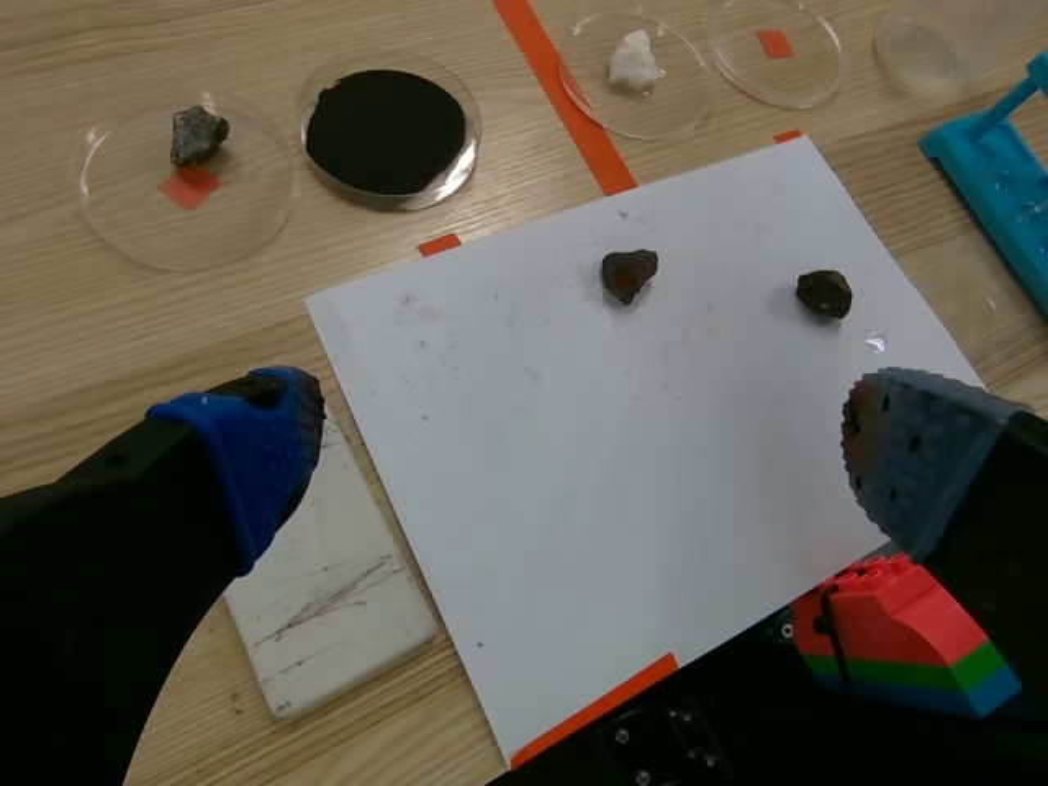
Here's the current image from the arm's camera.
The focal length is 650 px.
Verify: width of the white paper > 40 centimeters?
no
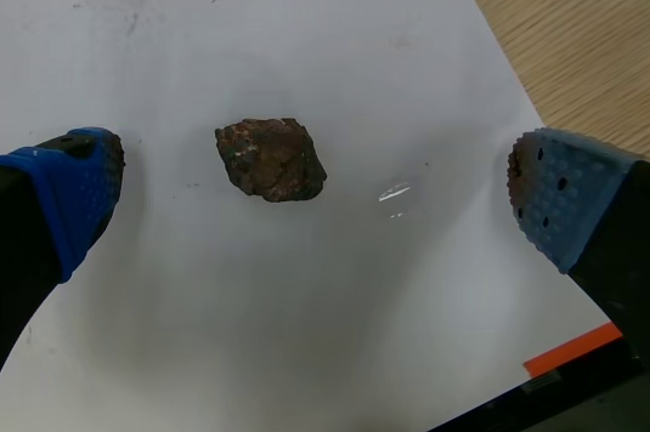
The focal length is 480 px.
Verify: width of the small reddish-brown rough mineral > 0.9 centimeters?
yes
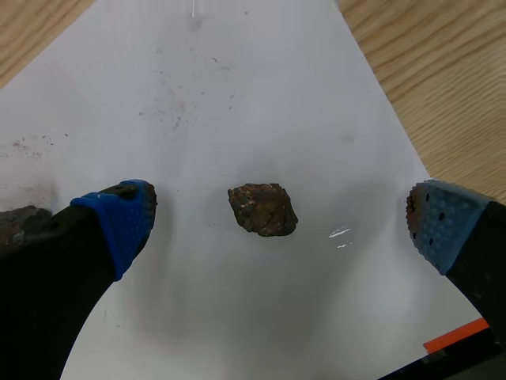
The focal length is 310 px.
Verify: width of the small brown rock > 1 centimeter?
yes
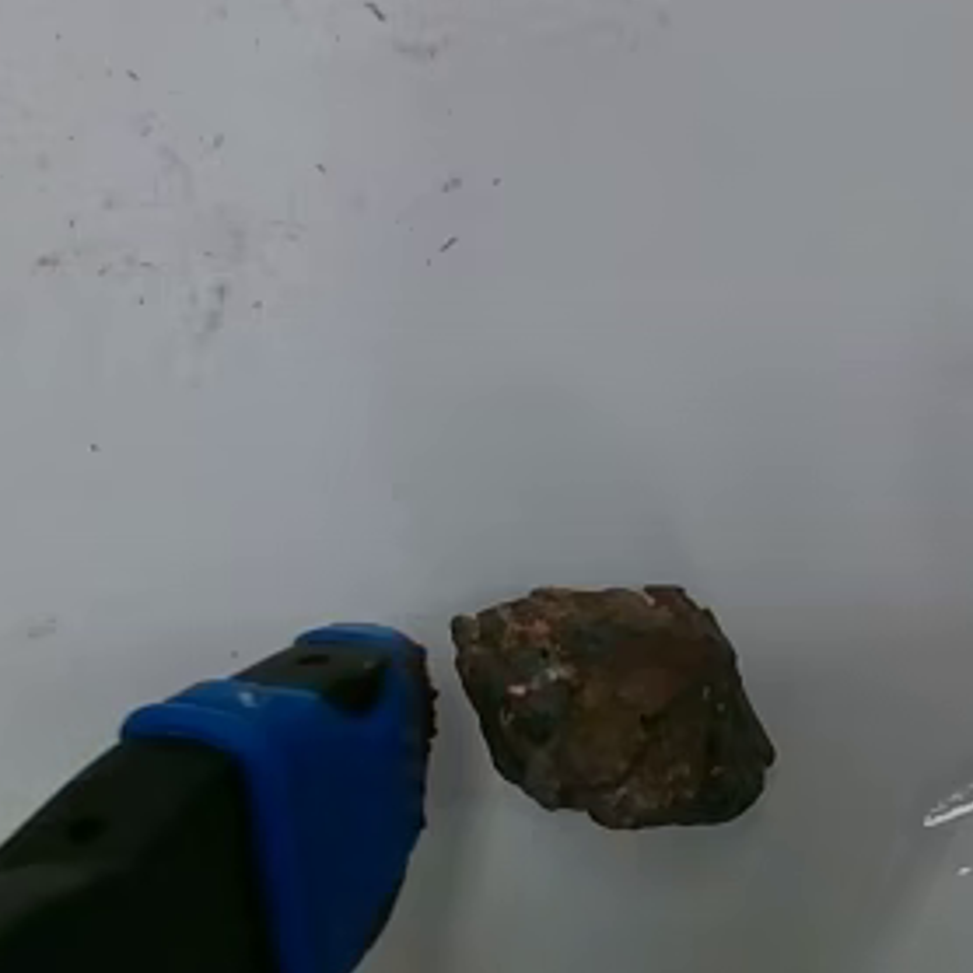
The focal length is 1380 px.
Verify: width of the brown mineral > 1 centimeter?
yes
